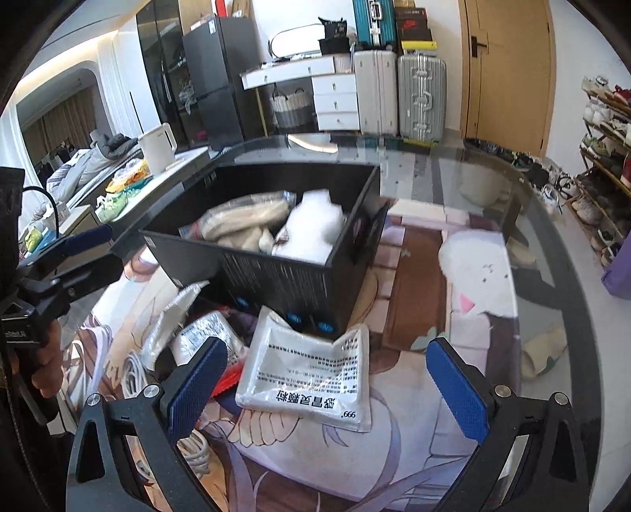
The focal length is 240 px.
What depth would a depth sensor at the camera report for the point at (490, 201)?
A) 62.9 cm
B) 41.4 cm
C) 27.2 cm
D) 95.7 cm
C) 27.2 cm
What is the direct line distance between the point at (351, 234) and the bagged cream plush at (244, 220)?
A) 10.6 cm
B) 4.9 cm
A) 10.6 cm
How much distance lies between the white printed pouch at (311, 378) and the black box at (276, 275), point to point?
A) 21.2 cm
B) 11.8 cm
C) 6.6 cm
C) 6.6 cm
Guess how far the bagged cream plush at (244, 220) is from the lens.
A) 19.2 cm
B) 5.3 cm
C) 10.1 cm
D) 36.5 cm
A) 19.2 cm
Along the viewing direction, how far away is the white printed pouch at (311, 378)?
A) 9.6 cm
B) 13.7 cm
B) 13.7 cm
